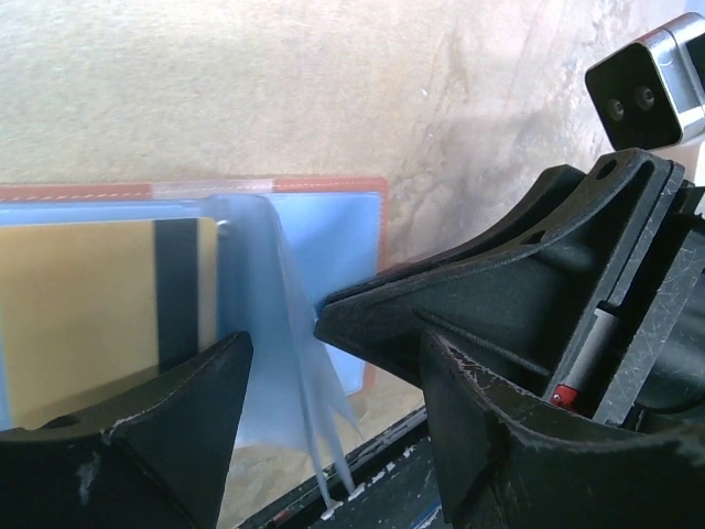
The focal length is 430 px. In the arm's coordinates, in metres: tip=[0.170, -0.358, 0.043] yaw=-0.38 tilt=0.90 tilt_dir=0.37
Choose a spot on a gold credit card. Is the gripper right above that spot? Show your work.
Gold credit card: at (108, 302)
Spot straight below the gripper: (330, 338)
Gap right in the image ≈ -0.062 m
Gap up in the image ≈ 0.023 m
Image right, in the arm's axes = (cos(yaw), sin(yaw)) = (cos(-0.38), sin(-0.38)) = (0.929, -0.371)
Image up, in the arm's axes = (-sin(yaw), cos(yaw)) = (0.371, 0.929)
Move = gap right × image right + gap up × image up = -0.062 × (0.929, -0.371) + 0.023 × (0.371, 0.929) = (-0.049, 0.044) m
New position = tip + move = (0.170, -0.358) + (-0.049, 0.044) = (0.121, -0.314) m
Distance to move = √((-0.049)² + 0.044²) = 0.066 m
Lined up (within 0.02 m)? 0.066 ≥ 0.02, so no
